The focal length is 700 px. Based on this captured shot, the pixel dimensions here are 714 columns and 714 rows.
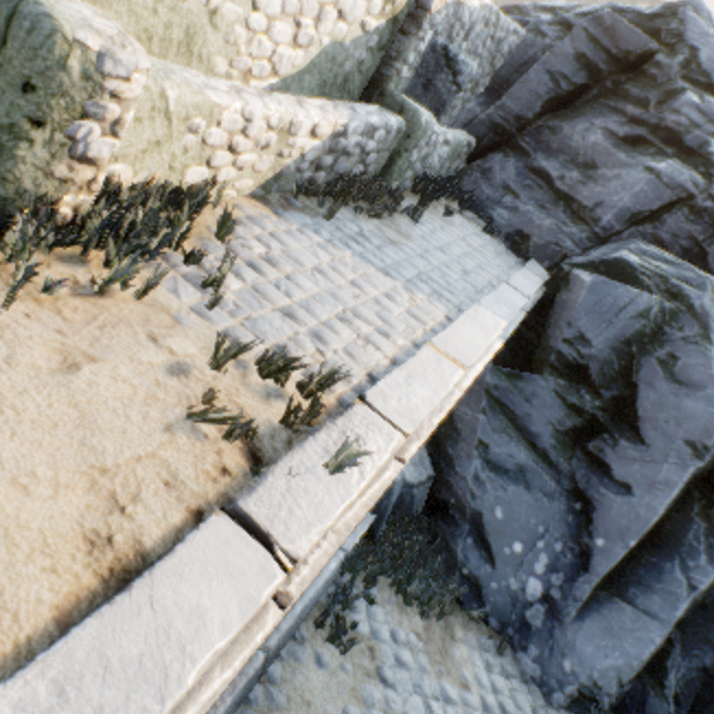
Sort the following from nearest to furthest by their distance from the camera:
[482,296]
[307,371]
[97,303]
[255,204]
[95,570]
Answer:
1. [95,570]
2. [97,303]
3. [307,371]
4. [255,204]
5. [482,296]

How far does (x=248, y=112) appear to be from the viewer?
5.22 m

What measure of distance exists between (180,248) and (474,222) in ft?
22.9

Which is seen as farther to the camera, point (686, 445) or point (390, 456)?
point (686, 445)

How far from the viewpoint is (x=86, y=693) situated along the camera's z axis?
1999 millimetres

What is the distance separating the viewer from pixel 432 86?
412 inches

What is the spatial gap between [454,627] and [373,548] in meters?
1.25

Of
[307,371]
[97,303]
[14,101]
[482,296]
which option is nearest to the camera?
[14,101]

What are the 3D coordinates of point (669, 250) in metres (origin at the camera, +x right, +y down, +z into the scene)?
(4.28, -1.51, 9.63)

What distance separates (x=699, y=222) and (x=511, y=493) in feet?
14.8

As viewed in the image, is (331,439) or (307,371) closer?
(331,439)

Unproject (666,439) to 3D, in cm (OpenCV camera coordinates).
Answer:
(367, 91, 861)

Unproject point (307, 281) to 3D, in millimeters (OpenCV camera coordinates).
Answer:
(-389, -617, 5410)

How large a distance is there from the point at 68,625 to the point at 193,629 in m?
0.38

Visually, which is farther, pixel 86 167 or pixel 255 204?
pixel 255 204

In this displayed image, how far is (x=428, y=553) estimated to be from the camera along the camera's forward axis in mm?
8983

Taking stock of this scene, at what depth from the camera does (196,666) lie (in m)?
2.24

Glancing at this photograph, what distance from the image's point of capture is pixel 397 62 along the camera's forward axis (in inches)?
342

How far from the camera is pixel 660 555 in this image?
8.72m

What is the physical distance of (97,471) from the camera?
2785mm

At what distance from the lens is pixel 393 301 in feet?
19.9

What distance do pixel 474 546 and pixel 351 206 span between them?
4.40 meters

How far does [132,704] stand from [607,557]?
25.0 ft
